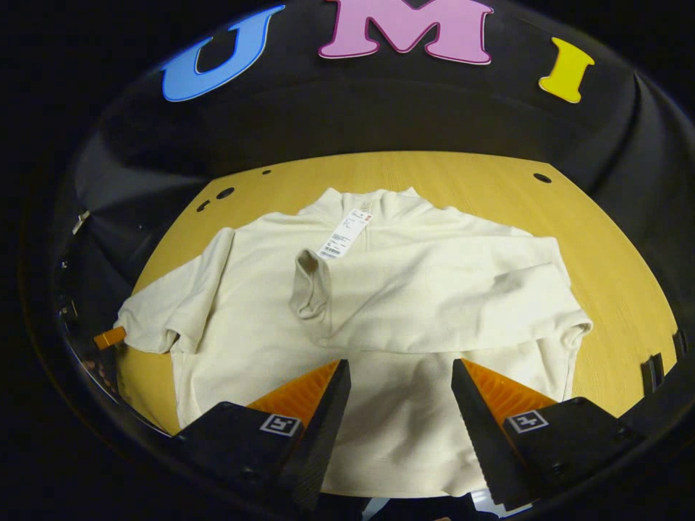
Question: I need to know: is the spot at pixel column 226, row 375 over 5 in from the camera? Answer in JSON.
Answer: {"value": true}

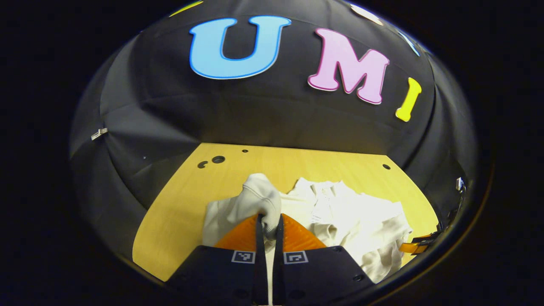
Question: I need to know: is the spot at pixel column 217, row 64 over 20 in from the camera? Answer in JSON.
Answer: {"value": false}

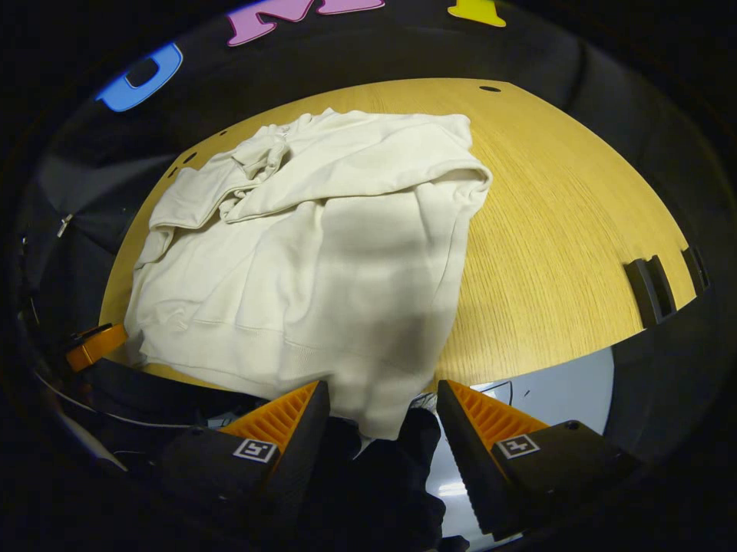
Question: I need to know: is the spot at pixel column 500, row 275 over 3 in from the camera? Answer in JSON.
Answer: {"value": true}

